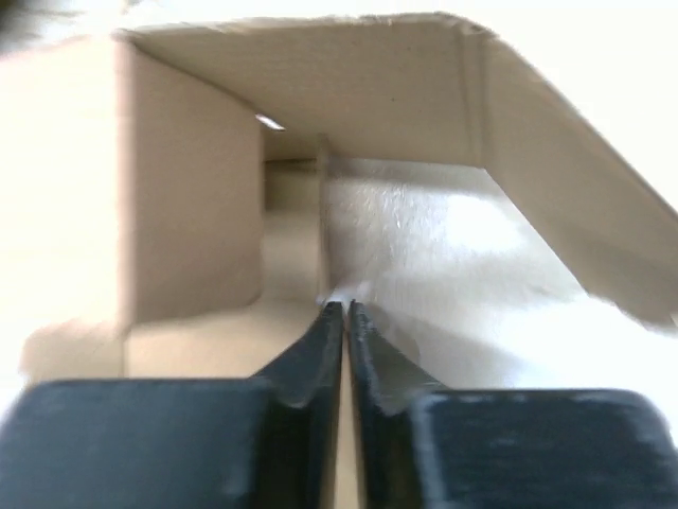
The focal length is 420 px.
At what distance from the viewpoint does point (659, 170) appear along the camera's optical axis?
5.39 inches

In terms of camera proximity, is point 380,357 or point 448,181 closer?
point 380,357

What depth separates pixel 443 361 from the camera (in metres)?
0.16

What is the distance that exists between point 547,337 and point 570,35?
0.11 m

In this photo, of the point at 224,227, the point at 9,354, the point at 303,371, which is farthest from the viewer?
the point at 9,354

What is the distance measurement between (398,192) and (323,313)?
0.06 m

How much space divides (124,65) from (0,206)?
0.139 ft

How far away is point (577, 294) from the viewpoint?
14.5 centimetres

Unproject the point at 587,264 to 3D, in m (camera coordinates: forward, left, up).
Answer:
(0.129, -0.075, -0.001)

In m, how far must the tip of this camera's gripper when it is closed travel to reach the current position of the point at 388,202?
0.05

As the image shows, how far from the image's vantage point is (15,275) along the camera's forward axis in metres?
0.09

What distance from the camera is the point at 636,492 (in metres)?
0.03

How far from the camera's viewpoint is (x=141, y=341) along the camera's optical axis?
0.659 ft

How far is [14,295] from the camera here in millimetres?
89

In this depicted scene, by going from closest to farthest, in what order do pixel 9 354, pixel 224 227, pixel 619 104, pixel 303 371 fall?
pixel 303 371 < pixel 224 227 < pixel 619 104 < pixel 9 354

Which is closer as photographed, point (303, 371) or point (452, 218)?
point (303, 371)

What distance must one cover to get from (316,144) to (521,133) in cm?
7.5

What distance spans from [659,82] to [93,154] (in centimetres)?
16.9

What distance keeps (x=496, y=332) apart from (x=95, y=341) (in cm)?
19.0

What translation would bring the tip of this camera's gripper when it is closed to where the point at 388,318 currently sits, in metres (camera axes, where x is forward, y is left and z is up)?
(0.016, -0.018, -0.005)

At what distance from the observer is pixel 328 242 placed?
17.3 centimetres

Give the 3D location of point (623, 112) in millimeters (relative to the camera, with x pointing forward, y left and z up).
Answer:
(140, -94, 50)

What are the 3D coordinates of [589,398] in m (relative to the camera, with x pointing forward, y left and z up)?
(0.033, -0.019, -0.011)

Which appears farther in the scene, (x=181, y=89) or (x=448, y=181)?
(x=448, y=181)

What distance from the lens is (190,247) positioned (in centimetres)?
9.9

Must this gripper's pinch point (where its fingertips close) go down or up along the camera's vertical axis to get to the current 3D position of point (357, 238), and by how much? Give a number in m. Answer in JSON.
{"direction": "up", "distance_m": 0.027}

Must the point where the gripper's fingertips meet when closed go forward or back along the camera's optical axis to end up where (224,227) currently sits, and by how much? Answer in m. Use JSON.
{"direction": "back", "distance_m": 0.039}
